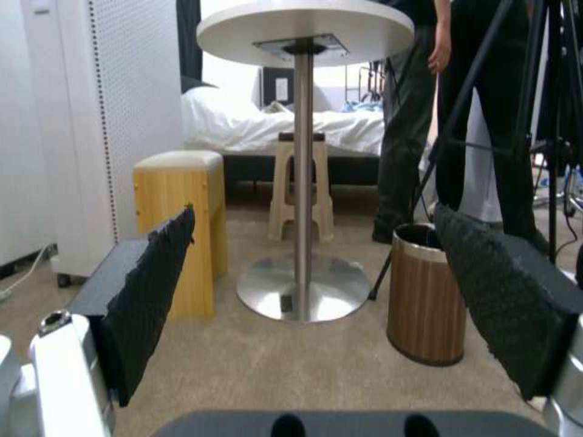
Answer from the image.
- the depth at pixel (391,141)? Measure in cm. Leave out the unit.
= 163.3
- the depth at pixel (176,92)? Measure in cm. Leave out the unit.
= 148.7
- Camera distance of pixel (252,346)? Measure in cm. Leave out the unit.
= 91.6
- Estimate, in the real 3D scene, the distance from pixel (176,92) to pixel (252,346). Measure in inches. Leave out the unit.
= 42.0
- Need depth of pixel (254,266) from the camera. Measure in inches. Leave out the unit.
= 54.6
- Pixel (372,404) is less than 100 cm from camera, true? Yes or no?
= yes
